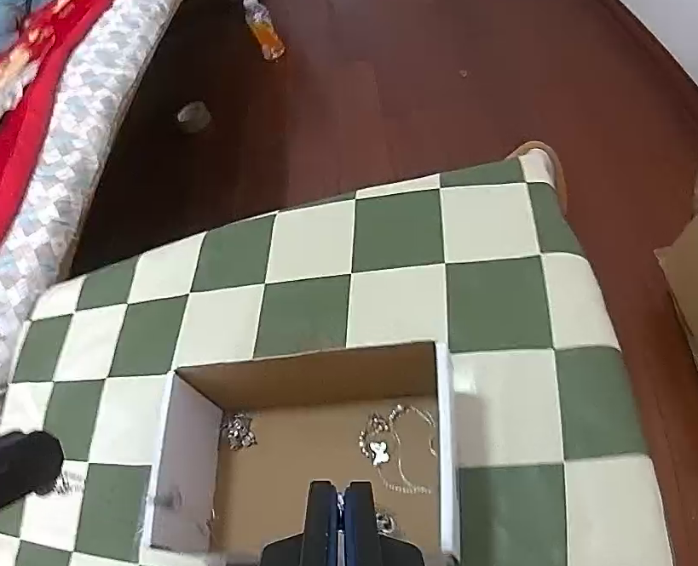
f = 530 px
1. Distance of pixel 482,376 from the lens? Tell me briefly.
In this image, the depth of pixel 482,376 is roughly 351 mm.
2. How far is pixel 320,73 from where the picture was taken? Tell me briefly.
In camera coordinates, pixel 320,73 has a depth of 1453 mm.
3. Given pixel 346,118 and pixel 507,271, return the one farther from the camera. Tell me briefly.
Seen from the camera, of pixel 346,118 and pixel 507,271 the further one is pixel 346,118.
